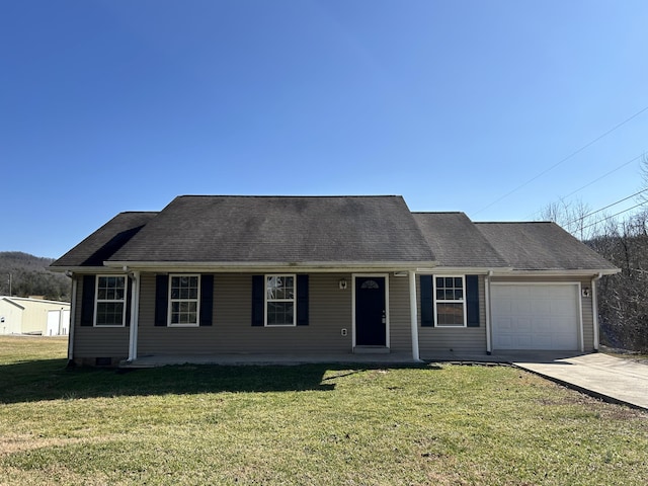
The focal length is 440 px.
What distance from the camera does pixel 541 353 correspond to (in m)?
12.1

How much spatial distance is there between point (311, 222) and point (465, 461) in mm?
8714

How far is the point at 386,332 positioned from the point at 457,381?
3.45 meters

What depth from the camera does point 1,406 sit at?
272 inches

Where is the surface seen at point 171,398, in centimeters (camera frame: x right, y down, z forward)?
(-246, 251, 714)

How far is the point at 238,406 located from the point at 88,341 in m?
6.96

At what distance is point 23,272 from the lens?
69062 millimetres

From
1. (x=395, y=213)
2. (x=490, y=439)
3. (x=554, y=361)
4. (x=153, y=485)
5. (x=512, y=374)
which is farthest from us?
(x=395, y=213)

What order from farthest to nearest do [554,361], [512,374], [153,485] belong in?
[554,361] → [512,374] → [153,485]

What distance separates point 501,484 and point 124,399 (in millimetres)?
5851

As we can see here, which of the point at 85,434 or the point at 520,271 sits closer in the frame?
the point at 85,434

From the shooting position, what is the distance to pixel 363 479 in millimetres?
3908

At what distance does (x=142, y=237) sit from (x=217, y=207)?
9.30ft

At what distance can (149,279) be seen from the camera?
11.6 m

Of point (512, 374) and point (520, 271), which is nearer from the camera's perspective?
point (512, 374)

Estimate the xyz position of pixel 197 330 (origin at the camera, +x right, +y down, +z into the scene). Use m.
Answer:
(-3.25, 2.26, 11.40)

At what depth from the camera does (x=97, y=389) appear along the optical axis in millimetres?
8078

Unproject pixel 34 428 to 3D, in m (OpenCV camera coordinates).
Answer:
(-3.65, 2.35, 5.58)

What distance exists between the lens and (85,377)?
951 cm

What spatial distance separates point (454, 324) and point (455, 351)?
0.71 metres

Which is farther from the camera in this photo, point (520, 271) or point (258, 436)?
point (520, 271)

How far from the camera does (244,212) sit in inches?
520

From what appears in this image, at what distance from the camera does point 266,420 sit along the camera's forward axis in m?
5.76
